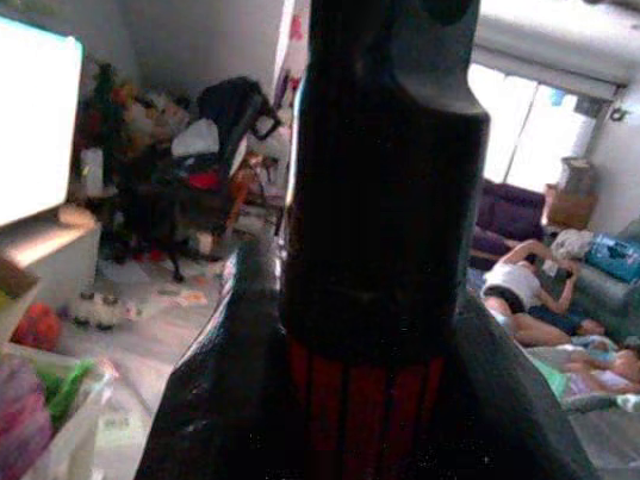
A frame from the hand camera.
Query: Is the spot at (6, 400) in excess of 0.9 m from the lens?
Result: no
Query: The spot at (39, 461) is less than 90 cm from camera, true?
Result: yes
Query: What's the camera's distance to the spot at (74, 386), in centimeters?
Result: Roughly 86.3 cm.
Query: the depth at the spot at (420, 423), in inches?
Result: That's 2.4 in.
